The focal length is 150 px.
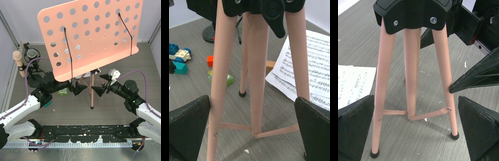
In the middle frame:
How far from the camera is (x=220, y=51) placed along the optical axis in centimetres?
12.3

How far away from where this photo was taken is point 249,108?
0.368 m

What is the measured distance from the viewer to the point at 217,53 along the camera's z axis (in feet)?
0.408

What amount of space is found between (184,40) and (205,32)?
0.086 meters

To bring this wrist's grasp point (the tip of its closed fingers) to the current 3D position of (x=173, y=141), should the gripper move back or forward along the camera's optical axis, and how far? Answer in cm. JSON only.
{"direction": "back", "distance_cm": 6.4}

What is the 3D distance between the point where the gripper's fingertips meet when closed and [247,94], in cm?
24.7

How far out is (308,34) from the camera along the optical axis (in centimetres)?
55.8

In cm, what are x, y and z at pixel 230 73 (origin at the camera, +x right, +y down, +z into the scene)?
(-5.7, -2.1, 44.5)

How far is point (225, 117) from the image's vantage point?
35.4cm

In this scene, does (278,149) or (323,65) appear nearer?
(278,149)

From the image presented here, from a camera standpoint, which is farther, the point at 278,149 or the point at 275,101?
the point at 275,101

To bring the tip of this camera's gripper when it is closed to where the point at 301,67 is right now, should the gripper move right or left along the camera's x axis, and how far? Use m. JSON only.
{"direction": "right", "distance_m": 0.050}

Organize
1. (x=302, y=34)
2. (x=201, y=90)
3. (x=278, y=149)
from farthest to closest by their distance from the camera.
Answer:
(x=201, y=90) > (x=278, y=149) > (x=302, y=34)

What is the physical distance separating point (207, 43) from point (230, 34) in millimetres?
460

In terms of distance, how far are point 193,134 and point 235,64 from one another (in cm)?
37.1

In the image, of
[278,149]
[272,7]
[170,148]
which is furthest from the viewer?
[278,149]

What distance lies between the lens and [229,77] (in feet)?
1.353

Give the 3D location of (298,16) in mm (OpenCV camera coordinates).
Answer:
(44, -56, 126)

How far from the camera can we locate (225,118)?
353 mm

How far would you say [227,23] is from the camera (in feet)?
0.376

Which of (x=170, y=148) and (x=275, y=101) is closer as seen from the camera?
(x=170, y=148)

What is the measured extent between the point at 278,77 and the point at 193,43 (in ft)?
1.147

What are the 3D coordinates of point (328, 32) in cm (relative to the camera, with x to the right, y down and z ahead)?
(33.3, -20.3, 59.5)

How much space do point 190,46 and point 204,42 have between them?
52 mm

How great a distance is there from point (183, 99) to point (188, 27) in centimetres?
36.5

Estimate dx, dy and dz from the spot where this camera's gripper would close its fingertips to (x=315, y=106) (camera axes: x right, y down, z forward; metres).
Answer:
(0.049, 0.000, -0.039)

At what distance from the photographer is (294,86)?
40.1cm
